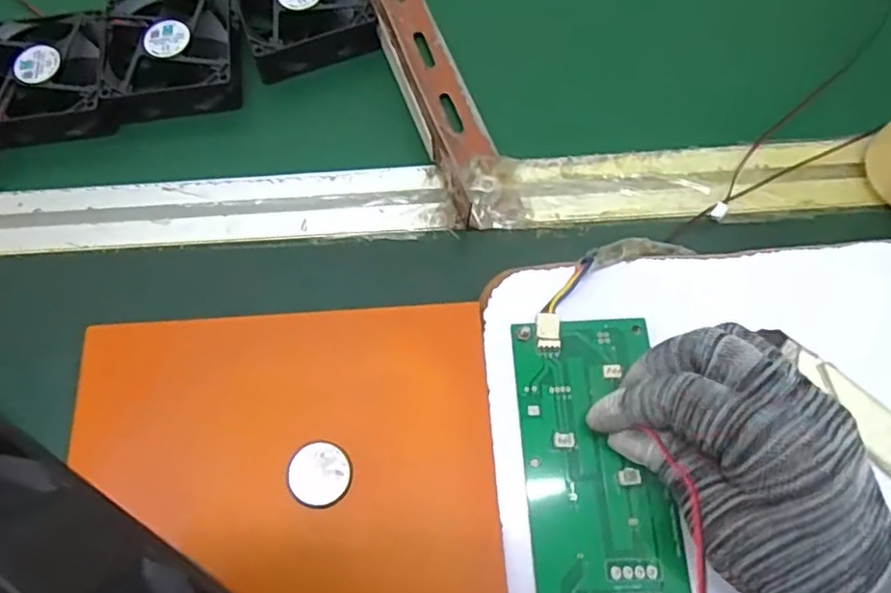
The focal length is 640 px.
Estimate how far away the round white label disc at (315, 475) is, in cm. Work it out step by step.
Endpoints: (319, 441), (319, 510)
Real size ≈ 3.2 cm
Size in the image = 510 - 441 = 69 px
Depth = focal length × real size / size in the image = 640 × 3.2 / 69 = 29.7 cm
